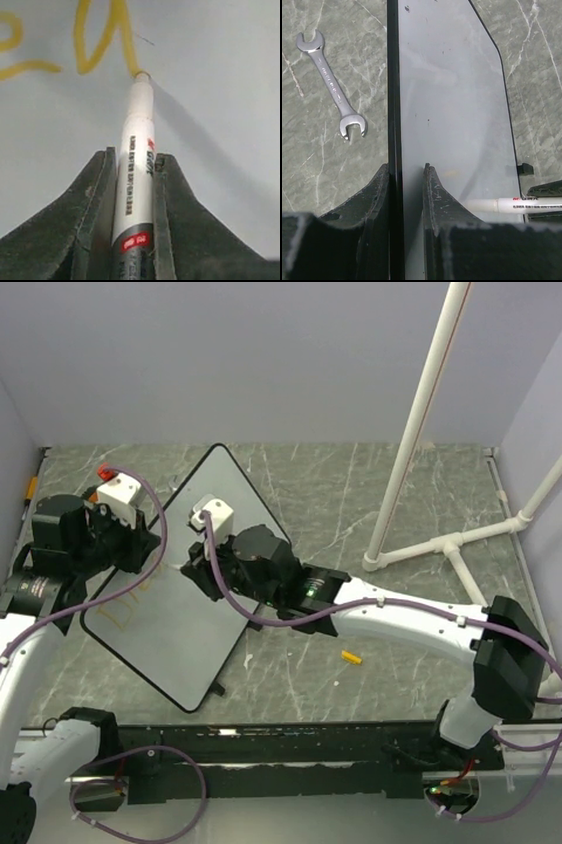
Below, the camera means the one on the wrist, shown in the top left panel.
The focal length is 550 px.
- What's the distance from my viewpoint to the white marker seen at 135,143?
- 5.7 inches
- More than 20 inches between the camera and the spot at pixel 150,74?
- Nope
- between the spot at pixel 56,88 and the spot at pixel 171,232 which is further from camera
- The spot at pixel 56,88
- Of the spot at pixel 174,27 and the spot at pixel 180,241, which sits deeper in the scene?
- The spot at pixel 174,27
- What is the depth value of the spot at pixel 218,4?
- 6.7 inches
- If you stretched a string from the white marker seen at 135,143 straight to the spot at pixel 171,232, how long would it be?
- 2.1 inches
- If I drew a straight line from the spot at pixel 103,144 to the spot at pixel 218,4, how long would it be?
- 2.5 inches
